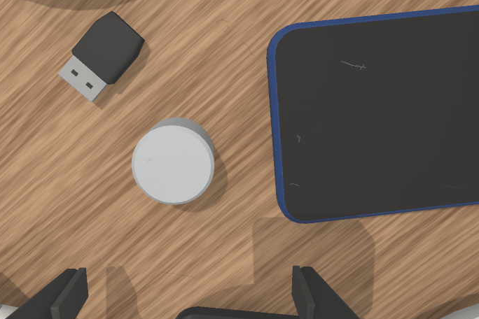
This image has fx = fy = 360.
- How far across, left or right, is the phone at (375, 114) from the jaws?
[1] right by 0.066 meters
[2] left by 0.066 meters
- 1
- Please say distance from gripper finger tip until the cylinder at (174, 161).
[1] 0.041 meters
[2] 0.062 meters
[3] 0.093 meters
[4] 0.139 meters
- 1
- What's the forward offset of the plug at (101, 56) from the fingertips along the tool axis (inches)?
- 0.6 inches.
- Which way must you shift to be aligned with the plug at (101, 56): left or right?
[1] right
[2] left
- 2
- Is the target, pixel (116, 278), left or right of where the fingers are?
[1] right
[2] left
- 2
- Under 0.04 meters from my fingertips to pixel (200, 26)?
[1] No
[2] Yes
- 1
